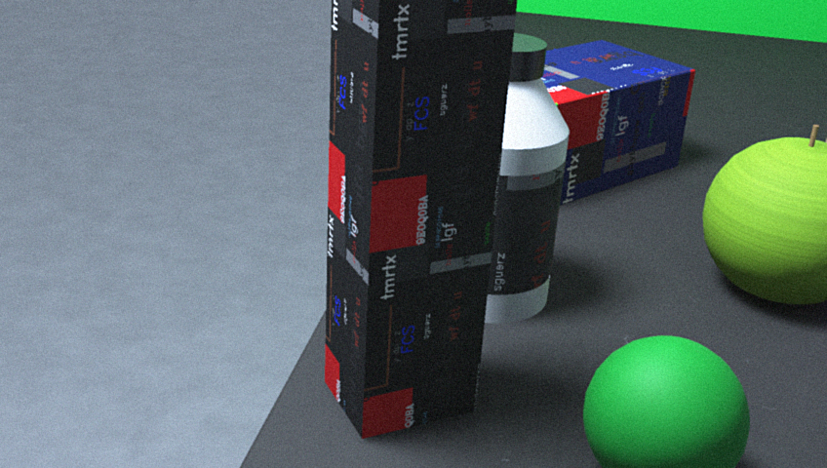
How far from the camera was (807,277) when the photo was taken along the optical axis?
17.60 inches

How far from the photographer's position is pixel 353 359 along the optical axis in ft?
1.203

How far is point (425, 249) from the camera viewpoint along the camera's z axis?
346 millimetres

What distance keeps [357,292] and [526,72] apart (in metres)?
0.128

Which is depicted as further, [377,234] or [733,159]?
[733,159]

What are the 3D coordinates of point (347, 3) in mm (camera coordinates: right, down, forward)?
(-21, -75, 321)

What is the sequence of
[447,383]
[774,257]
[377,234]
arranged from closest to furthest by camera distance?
1. [377,234]
2. [447,383]
3. [774,257]

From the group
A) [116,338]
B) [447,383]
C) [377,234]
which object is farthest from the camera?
[116,338]

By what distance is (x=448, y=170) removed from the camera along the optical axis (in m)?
0.335

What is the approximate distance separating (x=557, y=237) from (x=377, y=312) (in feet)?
0.689

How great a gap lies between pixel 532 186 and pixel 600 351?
79 mm

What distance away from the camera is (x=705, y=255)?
0.526m

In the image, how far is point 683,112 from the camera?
0.618 m

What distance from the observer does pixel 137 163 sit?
2417 mm

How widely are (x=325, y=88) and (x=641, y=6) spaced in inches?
83.28

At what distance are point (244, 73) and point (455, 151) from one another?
285.8 cm

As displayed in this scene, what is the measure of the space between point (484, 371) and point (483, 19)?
0.162 meters

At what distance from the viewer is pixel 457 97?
1.065 feet

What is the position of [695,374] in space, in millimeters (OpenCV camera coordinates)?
(93, 47, 326)

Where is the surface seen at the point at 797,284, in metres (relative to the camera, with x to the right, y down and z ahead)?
(0.175, 0.023, 0.451)

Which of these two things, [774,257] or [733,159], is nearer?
[774,257]

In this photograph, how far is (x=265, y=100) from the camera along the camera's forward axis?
2.879 meters
